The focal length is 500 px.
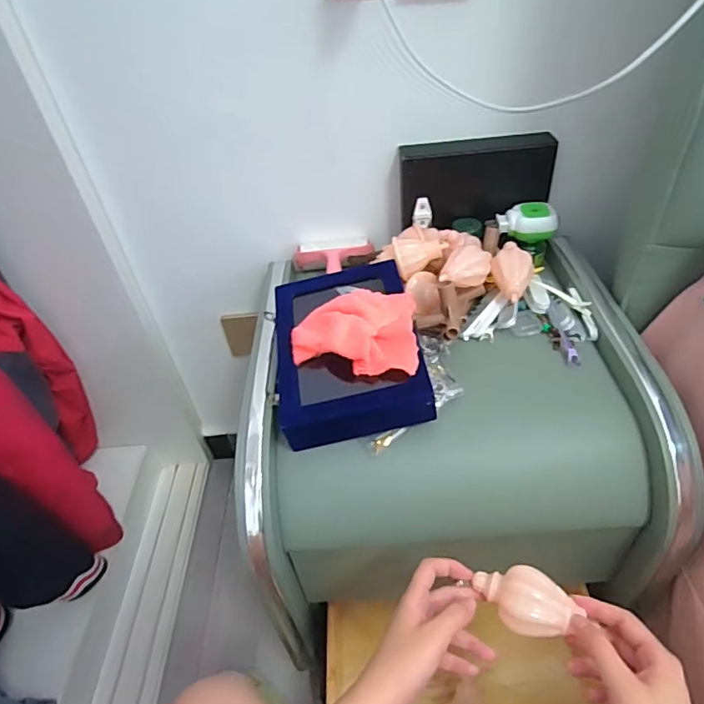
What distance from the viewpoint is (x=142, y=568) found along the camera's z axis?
3.049ft

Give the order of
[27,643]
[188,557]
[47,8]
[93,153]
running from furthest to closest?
[188,557] > [27,643] > [93,153] > [47,8]

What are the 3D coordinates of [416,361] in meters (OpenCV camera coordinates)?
(0.065, 0.009, 0.499)

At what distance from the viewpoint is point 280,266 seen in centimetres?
73.4

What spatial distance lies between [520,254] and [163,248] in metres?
0.555

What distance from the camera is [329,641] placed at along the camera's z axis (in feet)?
2.076

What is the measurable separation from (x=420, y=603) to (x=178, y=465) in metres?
0.797

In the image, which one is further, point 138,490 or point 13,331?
point 138,490

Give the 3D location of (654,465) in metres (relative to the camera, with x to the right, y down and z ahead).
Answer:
(0.301, 0.112, 0.497)

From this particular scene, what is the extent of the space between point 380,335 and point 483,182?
30.3 centimetres

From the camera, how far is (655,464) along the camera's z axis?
0.496 meters

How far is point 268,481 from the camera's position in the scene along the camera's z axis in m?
0.507

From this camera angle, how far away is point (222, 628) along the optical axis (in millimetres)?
859

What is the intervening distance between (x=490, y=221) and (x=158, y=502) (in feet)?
2.706

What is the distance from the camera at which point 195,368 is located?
956 millimetres

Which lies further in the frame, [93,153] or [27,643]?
[27,643]

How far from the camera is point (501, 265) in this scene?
0.603 metres

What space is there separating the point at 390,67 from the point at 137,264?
47.4 cm

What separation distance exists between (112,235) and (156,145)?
156 mm

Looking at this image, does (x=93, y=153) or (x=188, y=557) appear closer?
(x=93, y=153)

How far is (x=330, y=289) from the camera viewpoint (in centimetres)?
62.6

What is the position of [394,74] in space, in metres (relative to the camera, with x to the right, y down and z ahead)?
(0.052, -0.345, 0.606)

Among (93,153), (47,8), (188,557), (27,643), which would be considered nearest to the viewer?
(47,8)
